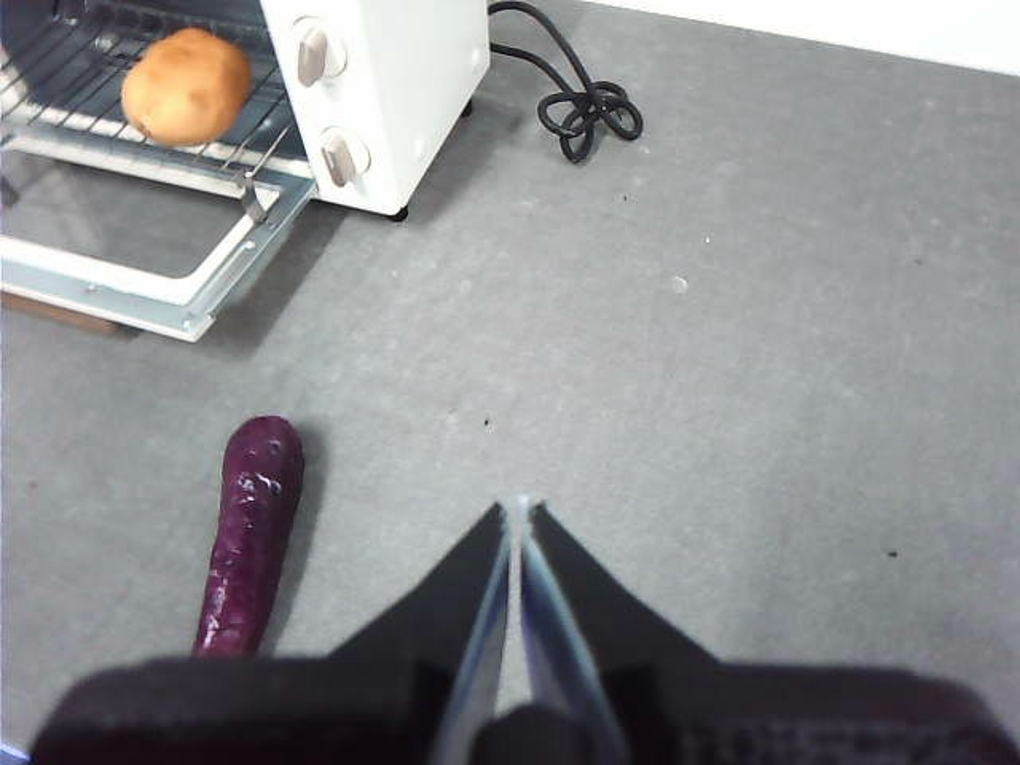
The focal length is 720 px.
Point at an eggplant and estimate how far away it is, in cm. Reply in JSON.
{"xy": [263, 458], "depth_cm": 39.7}
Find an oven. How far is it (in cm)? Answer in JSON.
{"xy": [362, 83], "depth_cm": 44.3}
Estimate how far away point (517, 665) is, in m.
0.374
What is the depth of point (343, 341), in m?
0.496
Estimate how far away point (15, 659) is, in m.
0.377
